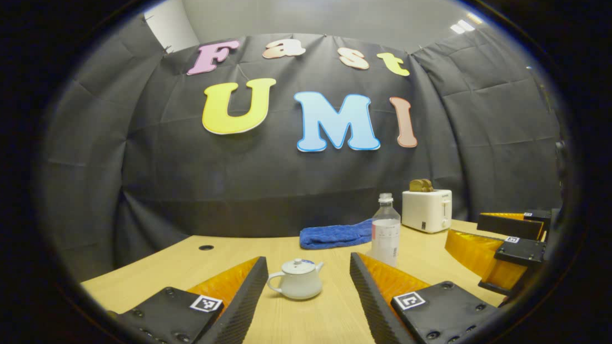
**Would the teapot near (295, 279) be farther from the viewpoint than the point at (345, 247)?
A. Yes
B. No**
B. No

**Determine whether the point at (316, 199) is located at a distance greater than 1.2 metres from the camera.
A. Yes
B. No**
B. No

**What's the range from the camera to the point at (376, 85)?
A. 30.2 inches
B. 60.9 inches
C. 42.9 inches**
A. 30.2 inches

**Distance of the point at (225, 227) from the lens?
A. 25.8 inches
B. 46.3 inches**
A. 25.8 inches

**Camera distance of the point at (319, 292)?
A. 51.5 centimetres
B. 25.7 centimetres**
B. 25.7 centimetres

